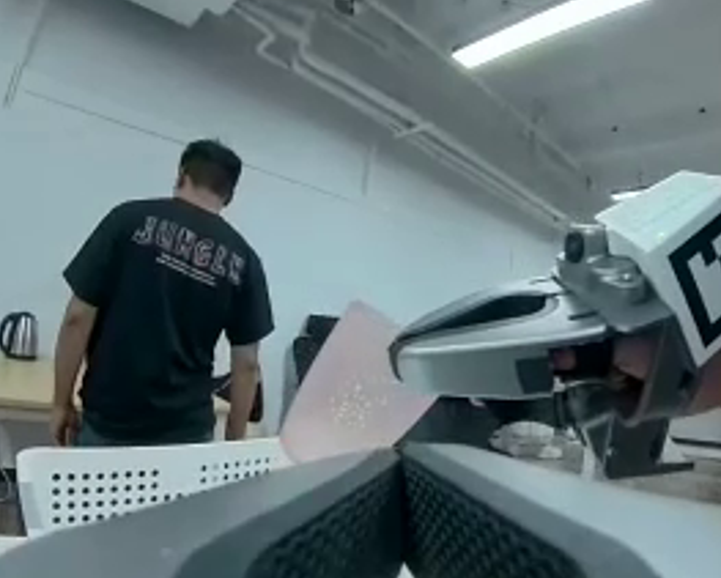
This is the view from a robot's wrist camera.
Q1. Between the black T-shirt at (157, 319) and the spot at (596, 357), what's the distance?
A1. 101 cm

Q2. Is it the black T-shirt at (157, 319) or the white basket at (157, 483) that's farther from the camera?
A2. The black T-shirt

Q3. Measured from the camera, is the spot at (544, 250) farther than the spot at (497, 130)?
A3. Yes

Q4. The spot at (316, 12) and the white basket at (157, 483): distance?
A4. 287 cm

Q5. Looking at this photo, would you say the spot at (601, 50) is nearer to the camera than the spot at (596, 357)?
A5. No

